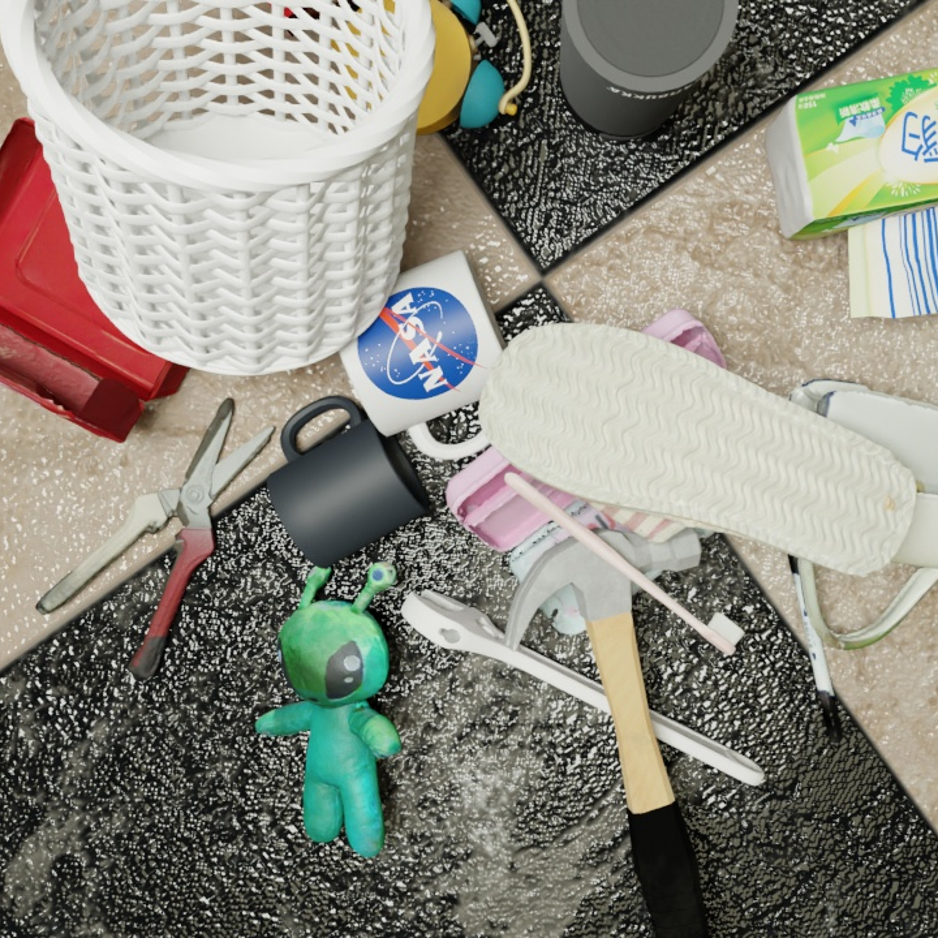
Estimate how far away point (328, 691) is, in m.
0.75
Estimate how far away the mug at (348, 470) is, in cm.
77.6
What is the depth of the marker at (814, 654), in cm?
82.6
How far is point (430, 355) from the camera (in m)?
0.71
